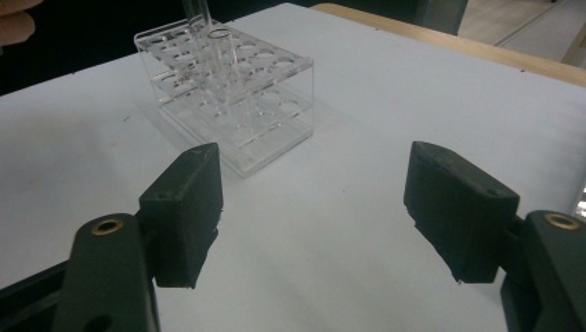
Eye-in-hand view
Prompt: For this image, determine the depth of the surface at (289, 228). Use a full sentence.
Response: The estimated depth of the surface at (289, 228) from the camera is 20.6 centimetres.

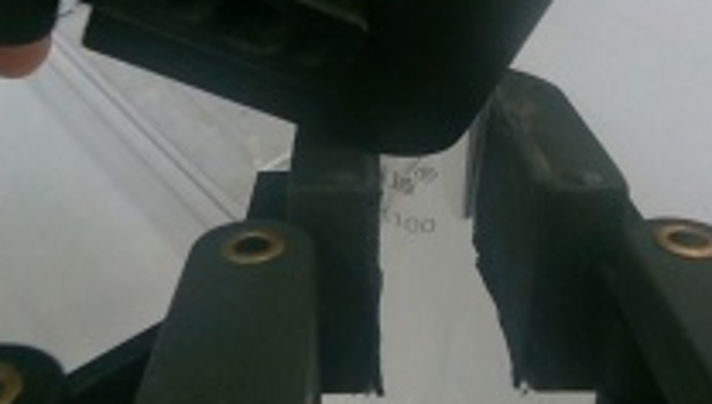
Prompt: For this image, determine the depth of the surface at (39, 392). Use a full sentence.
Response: The estimated depth of the surface at (39, 392) from the camera is 5.8 centimetres.

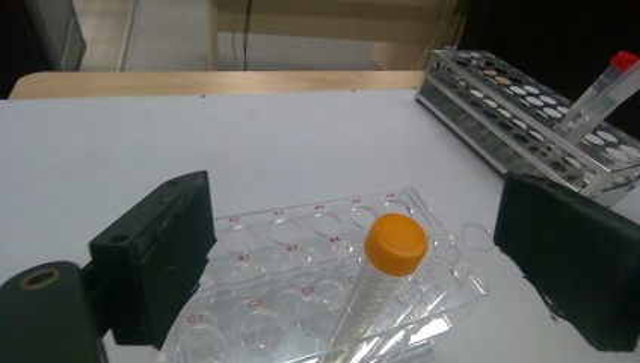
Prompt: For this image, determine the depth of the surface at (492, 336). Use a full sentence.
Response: The estimated depth of the surface at (492, 336) from the camera is 22.5 centimetres.

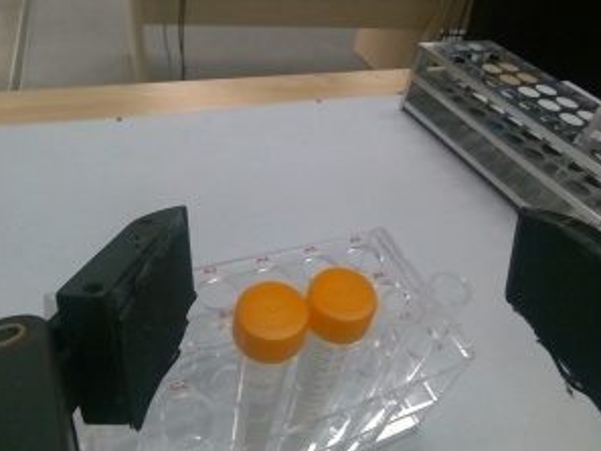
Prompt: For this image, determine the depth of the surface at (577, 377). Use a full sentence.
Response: The estimated depth of the surface at (577, 377) from the camera is 7.9 centimetres.

